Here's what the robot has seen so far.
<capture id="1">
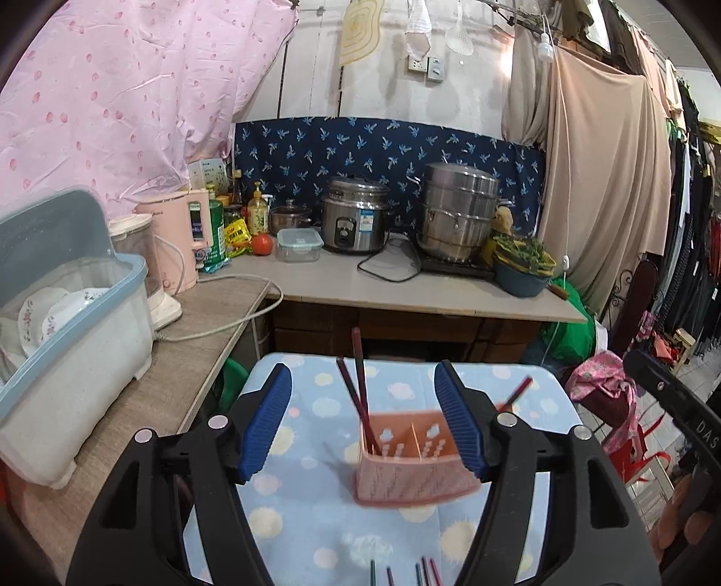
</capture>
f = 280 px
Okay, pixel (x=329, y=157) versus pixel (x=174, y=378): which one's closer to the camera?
Out of pixel (x=329, y=157) and pixel (x=174, y=378), closest to the camera is pixel (x=174, y=378).
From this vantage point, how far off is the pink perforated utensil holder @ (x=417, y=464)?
From the lens, the pink perforated utensil holder @ (x=417, y=464) is about 226 millimeters away.
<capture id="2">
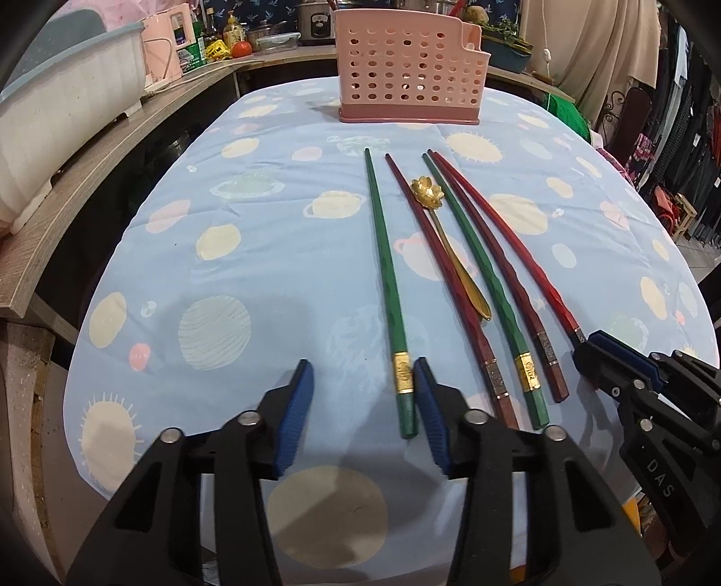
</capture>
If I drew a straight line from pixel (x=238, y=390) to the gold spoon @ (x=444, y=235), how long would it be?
The direct distance between pixel (x=238, y=390) and the gold spoon @ (x=444, y=235) works out to 155 millimeters.
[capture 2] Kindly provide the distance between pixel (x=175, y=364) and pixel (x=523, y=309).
The direct distance between pixel (x=175, y=364) and pixel (x=523, y=309) works out to 201 millimeters.
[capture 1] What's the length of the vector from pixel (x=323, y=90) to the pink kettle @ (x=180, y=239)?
distance from pixel (x=323, y=90) to the pink kettle @ (x=180, y=239) is roughly 966 millimeters
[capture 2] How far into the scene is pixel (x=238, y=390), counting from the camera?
The distance between the lens and pixel (x=238, y=390) is 121 millimeters.
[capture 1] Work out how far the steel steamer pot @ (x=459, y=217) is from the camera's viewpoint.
The steel steamer pot @ (x=459, y=217) has a depth from the camera of 812 millimeters.
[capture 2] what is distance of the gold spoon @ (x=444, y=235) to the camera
The camera is separated from the gold spoon @ (x=444, y=235) by 176 millimeters.
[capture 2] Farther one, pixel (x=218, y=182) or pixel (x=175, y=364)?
Of pixel (x=218, y=182) and pixel (x=175, y=364), the one farther from the camera is pixel (x=218, y=182).
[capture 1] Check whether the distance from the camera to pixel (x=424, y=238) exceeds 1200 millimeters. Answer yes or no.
No.
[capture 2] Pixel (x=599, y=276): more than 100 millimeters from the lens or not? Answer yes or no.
Yes.
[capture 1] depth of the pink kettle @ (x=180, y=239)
The distance between the lens and the pink kettle @ (x=180, y=239) is 560 millimeters.
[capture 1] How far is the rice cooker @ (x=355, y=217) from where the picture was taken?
The camera's distance to the rice cooker @ (x=355, y=217) comes out to 917 millimeters.
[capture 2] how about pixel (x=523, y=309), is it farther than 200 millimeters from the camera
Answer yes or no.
No.
